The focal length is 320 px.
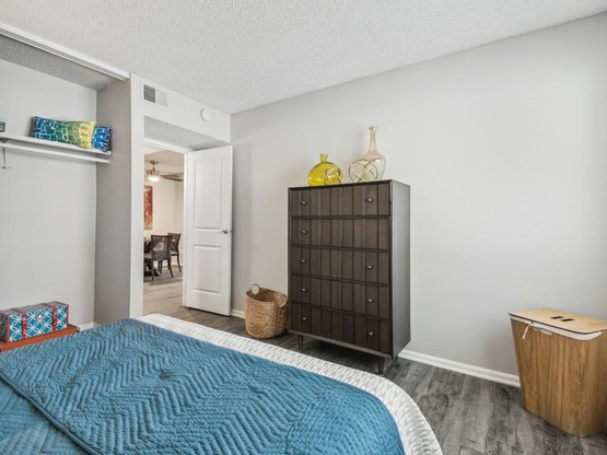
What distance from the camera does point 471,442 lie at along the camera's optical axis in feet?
5.56

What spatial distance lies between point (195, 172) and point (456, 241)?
3.10 meters

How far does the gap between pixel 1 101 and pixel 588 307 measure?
15.2ft

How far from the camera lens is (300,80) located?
118 inches

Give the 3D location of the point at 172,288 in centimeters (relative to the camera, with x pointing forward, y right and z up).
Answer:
(536, -222, -103)

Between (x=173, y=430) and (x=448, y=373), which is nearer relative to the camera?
(x=173, y=430)

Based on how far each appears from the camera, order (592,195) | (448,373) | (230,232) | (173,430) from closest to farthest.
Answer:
(173,430) < (592,195) < (448,373) < (230,232)

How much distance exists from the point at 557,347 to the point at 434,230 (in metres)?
1.09

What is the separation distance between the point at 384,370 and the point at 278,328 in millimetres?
1107

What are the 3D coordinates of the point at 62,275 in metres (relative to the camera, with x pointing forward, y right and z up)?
(2.99, -2.28, -0.45)

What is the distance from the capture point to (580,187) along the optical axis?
2.13 metres

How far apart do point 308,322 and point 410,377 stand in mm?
874

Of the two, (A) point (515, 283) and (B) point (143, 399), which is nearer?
(B) point (143, 399)

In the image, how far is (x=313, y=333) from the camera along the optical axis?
270cm

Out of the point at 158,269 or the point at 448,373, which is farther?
the point at 158,269

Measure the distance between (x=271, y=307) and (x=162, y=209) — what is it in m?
6.54

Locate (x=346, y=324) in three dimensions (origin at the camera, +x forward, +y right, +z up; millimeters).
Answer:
(2531, 332, -760)

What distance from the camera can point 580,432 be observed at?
1.74m

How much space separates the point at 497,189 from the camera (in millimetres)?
2380

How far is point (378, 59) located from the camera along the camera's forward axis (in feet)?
8.64

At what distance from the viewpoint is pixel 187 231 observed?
4110 millimetres

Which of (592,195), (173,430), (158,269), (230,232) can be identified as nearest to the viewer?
(173,430)

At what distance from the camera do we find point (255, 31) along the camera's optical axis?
2254 mm
